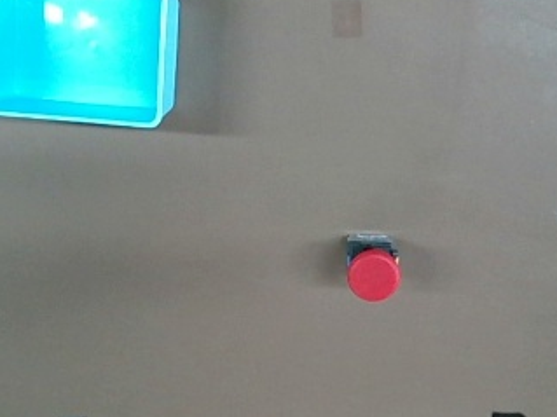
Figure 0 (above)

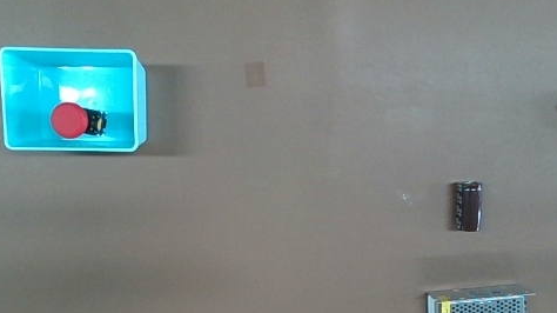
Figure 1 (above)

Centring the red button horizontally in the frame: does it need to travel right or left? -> Right
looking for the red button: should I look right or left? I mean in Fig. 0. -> Right
